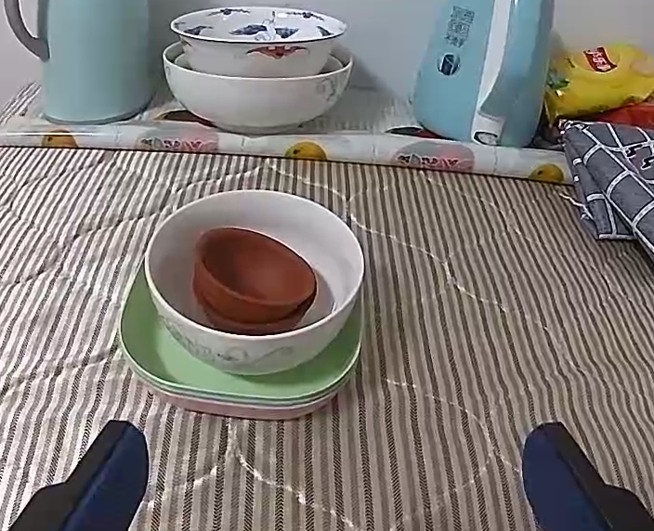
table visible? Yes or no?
yes
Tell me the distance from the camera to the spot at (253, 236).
0.349m
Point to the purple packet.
not in frame
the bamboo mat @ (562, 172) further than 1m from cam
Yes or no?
not in view
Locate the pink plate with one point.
(234, 409)
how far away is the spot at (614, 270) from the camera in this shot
0.468m
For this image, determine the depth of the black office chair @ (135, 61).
can't see any black office chair
